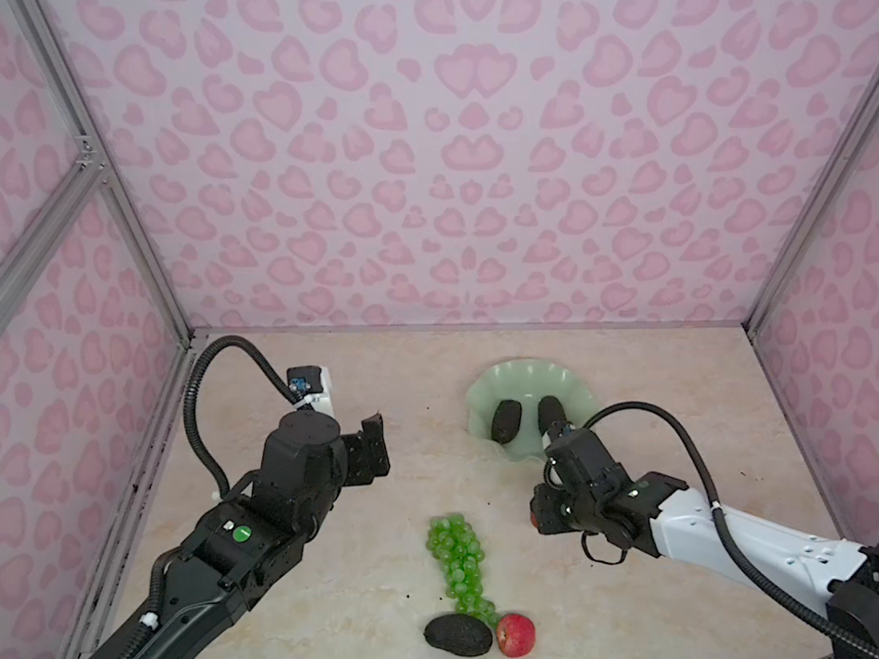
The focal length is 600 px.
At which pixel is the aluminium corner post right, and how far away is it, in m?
(870, 107), 0.891 m
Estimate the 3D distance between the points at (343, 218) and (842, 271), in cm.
86.3
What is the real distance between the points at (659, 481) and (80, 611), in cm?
87.6
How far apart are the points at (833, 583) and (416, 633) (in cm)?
55.0
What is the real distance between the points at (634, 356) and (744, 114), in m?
0.461
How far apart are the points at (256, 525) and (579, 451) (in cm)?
35.8
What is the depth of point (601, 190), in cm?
103.4
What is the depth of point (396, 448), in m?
1.050
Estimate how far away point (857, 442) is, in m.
0.991
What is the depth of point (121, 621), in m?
0.869
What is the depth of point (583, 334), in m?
1.232
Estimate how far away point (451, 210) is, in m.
1.064
